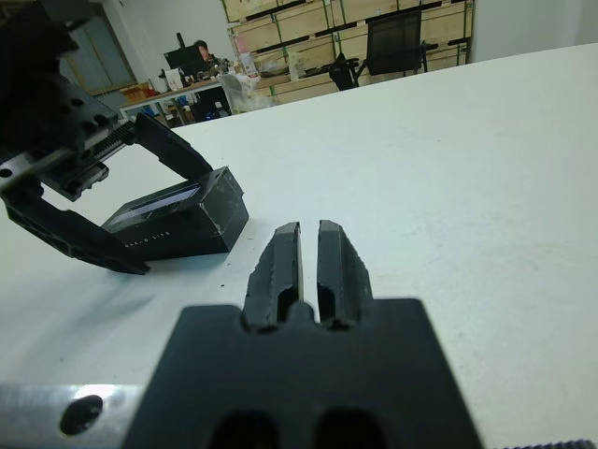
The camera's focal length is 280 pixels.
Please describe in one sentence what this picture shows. The picture shows a dark gripper in the foreground and another at the left around a black box on a white surface, with a desk and wooden crates in the background.
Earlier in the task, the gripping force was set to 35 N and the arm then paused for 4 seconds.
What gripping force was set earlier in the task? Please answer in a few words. 35 N
The surface at column 531, row 228 is how far from the camera? Report lengths in meters. Format: JSON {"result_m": 0.164}
How much extra depth does the surface at column 373, row 60 have over the surface at column 478, row 129? Report lengths in meters. Format: JSON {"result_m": 1.776}
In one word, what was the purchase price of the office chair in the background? Indeterminable
Say which is nearer to the lens: the surface at column 108, row 20 or the box at column 177, row 229. Format: JSON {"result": "box at column 177, row 229"}
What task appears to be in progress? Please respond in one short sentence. A robotic gripper appears to be grasping or positioning a black box on a white surface.
